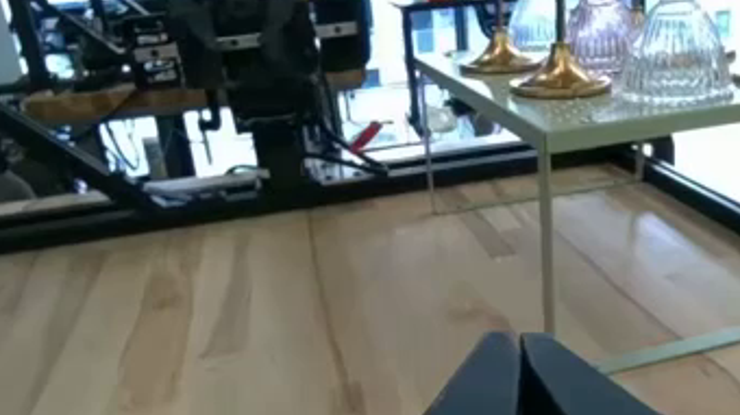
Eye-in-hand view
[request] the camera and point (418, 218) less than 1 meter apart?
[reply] Yep
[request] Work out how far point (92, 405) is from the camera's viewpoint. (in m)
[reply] 0.455 meters
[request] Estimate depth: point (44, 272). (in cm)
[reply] 68.2 centimeters
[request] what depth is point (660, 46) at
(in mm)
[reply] 396 millimeters
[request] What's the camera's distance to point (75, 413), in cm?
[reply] 44.7 centimeters
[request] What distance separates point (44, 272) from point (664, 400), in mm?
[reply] 553 millimeters
